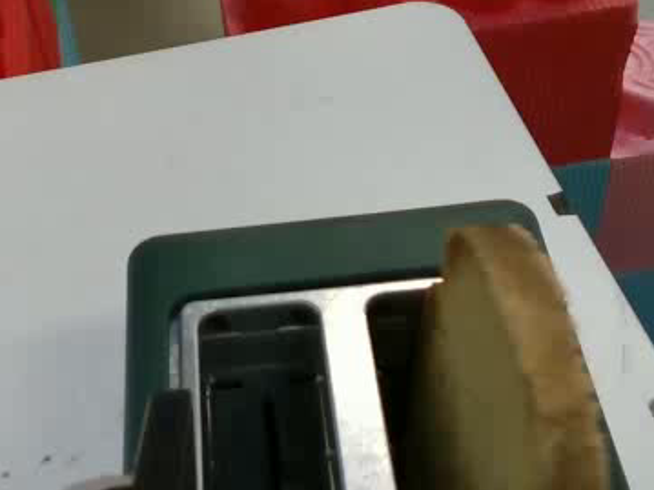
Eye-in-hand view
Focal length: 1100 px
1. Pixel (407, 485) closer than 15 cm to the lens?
No
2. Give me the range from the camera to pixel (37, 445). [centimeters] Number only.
49.4
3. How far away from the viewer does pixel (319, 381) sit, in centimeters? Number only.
31.8
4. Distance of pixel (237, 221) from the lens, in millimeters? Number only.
591
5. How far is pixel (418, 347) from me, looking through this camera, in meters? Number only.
0.332
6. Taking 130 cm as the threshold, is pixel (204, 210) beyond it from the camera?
No
